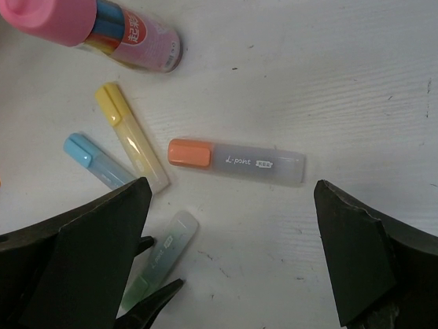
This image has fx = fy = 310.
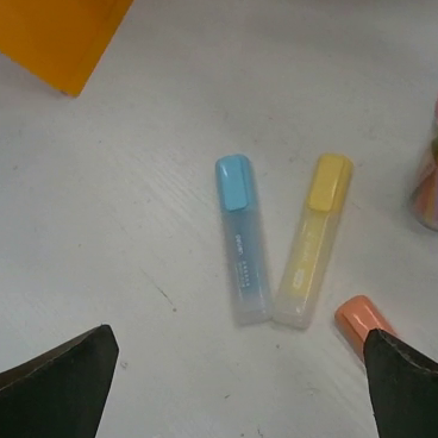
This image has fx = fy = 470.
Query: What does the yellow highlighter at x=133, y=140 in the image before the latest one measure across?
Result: 2.3 centimeters.
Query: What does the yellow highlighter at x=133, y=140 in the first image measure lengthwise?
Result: 11.6 centimeters.
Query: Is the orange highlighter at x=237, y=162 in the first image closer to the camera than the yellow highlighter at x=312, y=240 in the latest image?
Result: Yes.
